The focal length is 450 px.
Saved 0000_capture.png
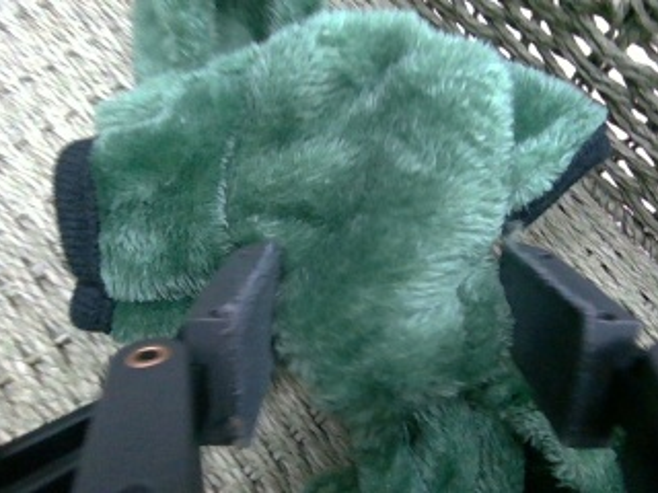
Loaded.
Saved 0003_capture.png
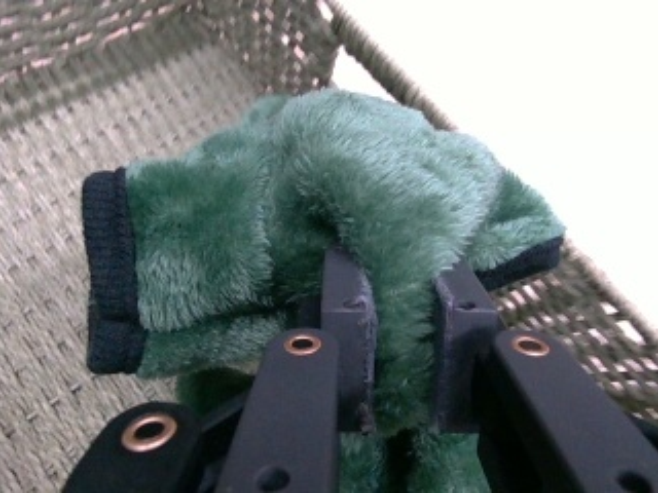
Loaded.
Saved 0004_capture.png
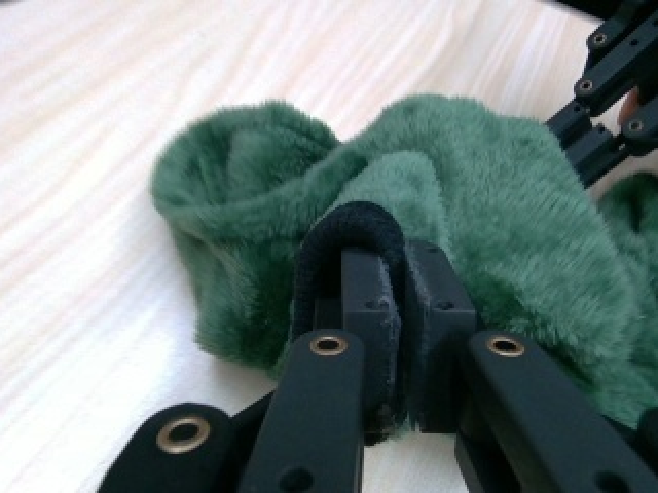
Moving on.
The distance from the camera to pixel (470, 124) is 16 cm.
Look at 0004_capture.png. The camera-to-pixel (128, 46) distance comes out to 27 cm.
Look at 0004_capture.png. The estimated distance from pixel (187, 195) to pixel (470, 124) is 11 cm.
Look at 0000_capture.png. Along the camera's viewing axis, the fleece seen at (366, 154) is 11 cm out.
